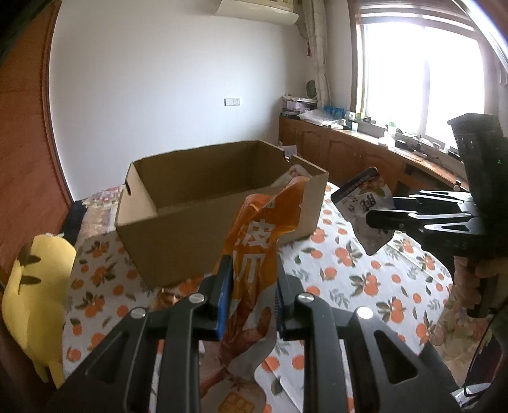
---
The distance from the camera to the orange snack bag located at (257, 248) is 10.8 centimeters.
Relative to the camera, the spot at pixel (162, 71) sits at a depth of 134.2 centimeters.
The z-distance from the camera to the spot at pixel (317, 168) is 30.7 centimeters.
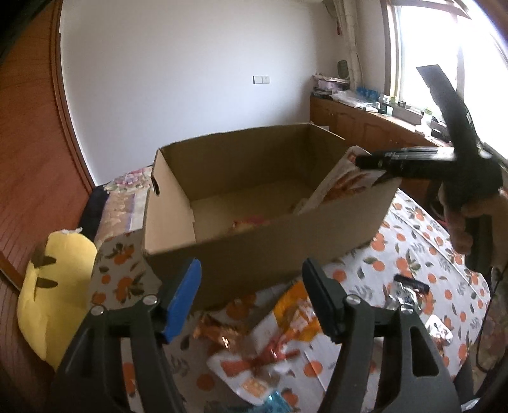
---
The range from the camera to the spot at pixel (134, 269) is 25.5 centimeters.
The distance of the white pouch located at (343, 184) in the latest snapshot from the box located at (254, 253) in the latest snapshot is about 15.6 centimeters.
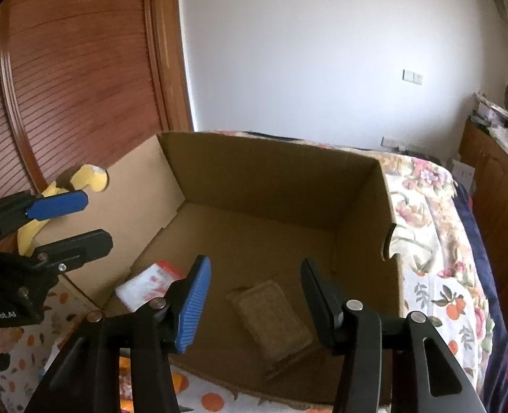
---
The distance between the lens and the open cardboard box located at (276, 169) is 26.9 centimeters.
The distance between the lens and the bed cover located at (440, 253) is 52.6 centimeters.
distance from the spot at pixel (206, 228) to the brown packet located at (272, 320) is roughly 16.8 centimeters
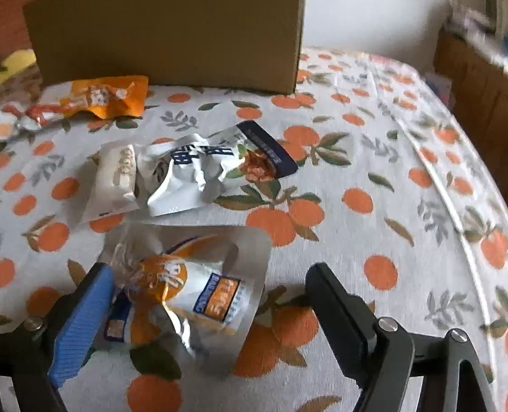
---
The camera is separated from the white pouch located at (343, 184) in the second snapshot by 23.7 centimeters.
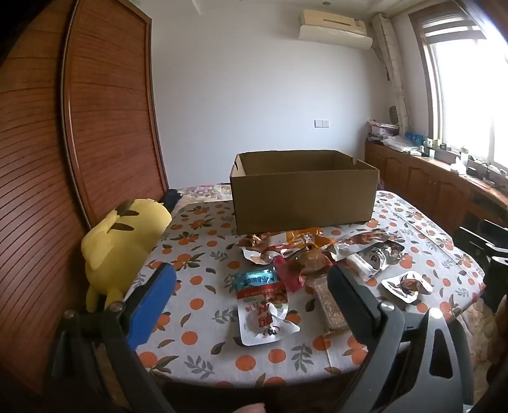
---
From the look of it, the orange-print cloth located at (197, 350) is 17.5 centimeters from the camera.
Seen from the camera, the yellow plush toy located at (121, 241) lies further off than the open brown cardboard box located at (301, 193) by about 13.5 centimeters.
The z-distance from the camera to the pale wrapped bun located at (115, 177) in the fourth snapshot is 14.1 centimeters.
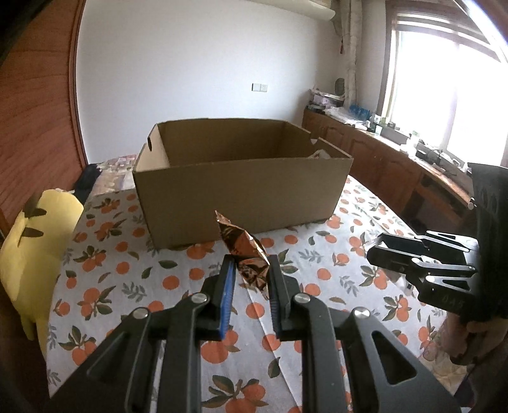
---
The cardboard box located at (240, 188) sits 23.1 centimeters from the camera.
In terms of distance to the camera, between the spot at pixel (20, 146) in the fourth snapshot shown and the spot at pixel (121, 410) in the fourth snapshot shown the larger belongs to the spot at pixel (20, 146) in the fourth snapshot shown.
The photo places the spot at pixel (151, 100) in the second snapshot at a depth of 140.4 centimeters.
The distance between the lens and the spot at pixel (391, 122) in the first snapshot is 122.8 centimeters.
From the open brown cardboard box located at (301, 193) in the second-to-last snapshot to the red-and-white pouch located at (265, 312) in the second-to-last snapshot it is 22.6 centimeters.
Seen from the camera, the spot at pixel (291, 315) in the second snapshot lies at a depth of 18.5 centimeters.
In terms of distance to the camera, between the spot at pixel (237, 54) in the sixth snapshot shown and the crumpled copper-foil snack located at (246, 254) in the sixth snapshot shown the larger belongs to the spot at pixel (237, 54) in the sixth snapshot shown.
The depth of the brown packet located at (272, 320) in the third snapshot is 19.8 centimeters.
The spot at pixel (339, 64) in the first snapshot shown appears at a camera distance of 148.3 centimeters.
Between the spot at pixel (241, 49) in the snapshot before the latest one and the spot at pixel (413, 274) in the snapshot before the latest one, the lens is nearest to the spot at pixel (413, 274) in the snapshot before the latest one.
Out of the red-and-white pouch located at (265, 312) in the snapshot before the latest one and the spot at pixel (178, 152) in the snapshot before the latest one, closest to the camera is the red-and-white pouch located at (265, 312) in the snapshot before the latest one.
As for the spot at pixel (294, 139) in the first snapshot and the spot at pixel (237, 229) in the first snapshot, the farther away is the spot at pixel (294, 139) in the first snapshot.
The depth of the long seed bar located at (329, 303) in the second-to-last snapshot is 20.8 centimeters.
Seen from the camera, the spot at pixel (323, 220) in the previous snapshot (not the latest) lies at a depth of 38.6 centimeters.
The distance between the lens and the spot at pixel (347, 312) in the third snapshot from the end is 8.3 centimeters.
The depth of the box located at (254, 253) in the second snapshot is 16.7 centimeters.
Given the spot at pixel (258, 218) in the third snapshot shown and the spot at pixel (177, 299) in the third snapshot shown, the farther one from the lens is the spot at pixel (258, 218) in the third snapshot shown.
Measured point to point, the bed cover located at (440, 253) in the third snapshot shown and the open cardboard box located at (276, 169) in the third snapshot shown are 65.9 centimeters apart.
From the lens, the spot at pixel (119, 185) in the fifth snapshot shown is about 73.8 centimeters away.
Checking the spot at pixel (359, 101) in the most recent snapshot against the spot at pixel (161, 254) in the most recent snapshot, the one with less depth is the spot at pixel (161, 254) in the most recent snapshot.
